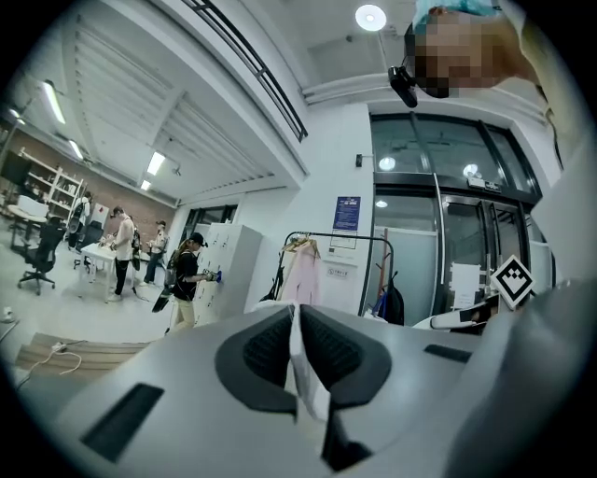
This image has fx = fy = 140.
<question>Is the surface at <419, 164> nearer to the point the photo was taken from than the rack at <334, 235>? Yes or no?</question>
<answer>no</answer>
<question>Let me check the distance from the rack at <334, 235> to the surface at <419, 164>. Tell me briefly.</question>
<answer>About 214 centimetres apart.</answer>
<question>From the camera's point of view, which is nearer: the surface at <323, 156> or the surface at <367, 244>? Tell me briefly.</question>
<answer>The surface at <367, 244> is closer.</answer>
<question>Need the farther of the surface at <247, 225> and the surface at <333, 210> from the camera. Tell me briefly.</question>
<answer>Farther: the surface at <247, 225></answer>
